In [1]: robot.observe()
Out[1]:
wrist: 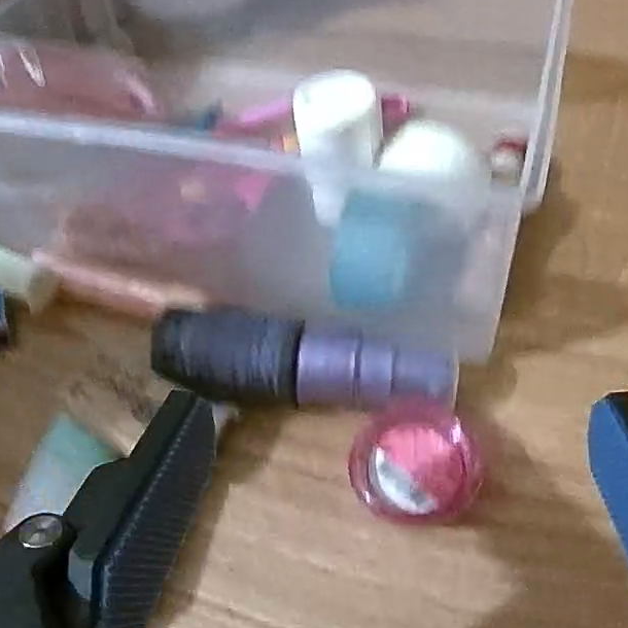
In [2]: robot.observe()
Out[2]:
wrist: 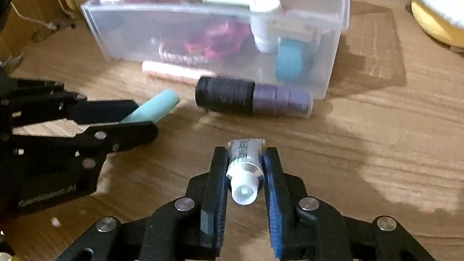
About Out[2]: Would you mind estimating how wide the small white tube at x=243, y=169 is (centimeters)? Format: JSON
{"estimate_cm": 1.5}
